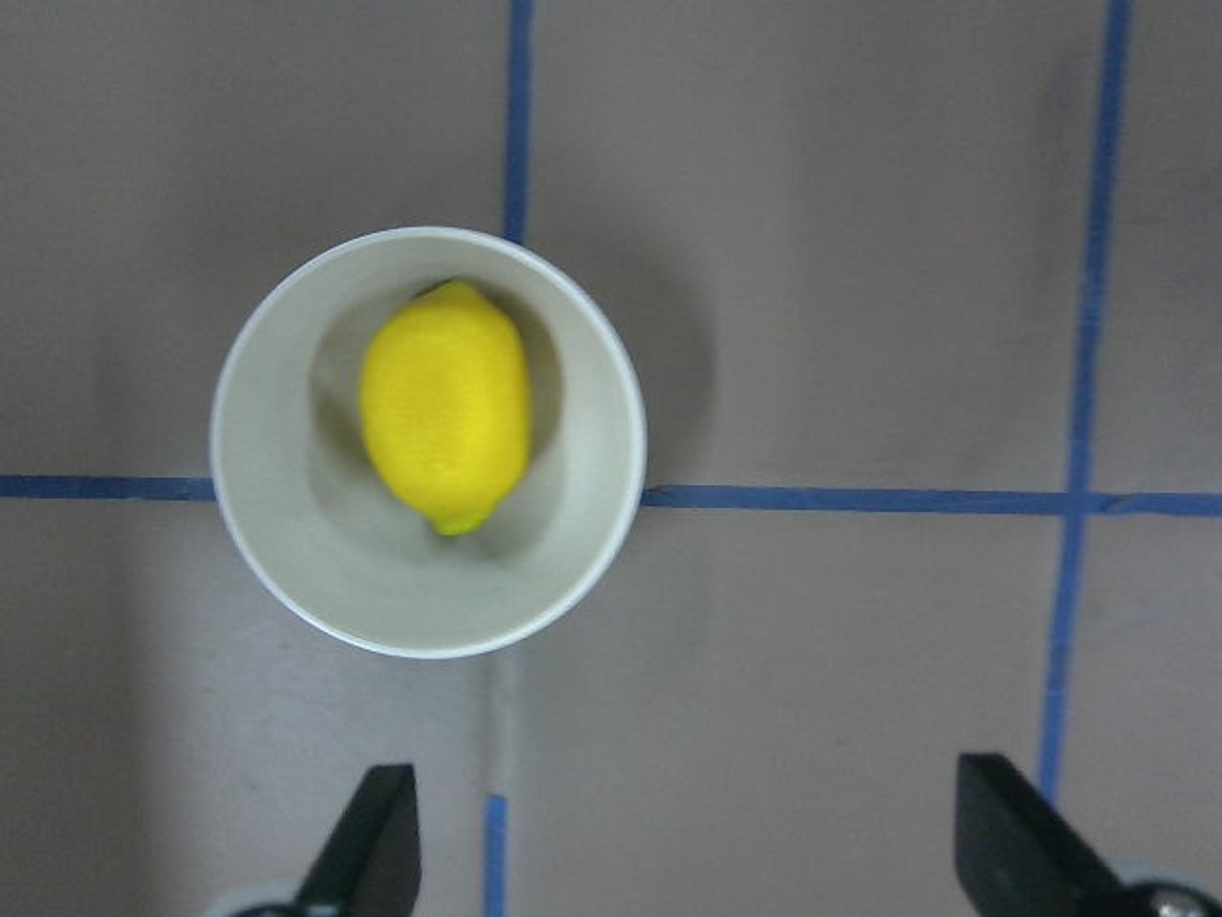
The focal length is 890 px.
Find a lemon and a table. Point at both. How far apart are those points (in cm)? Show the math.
Lemon: pixel (445, 407), depth ≈ 32.5 cm
Table: pixel (860, 249), depth ≈ 37.0 cm
Gap across the image ≈ 17.8 cm
Depth gap = 37.0 - 32.5 = 4.5 cm
Total distance = √(gap across the image² + depth gap²) = √(17.8² + 4.5²) = 18.4 cm
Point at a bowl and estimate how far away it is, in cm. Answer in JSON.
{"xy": [308, 554], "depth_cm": 34.2}
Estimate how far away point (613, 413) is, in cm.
32.7
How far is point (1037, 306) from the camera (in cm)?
37.3
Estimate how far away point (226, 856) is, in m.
0.404
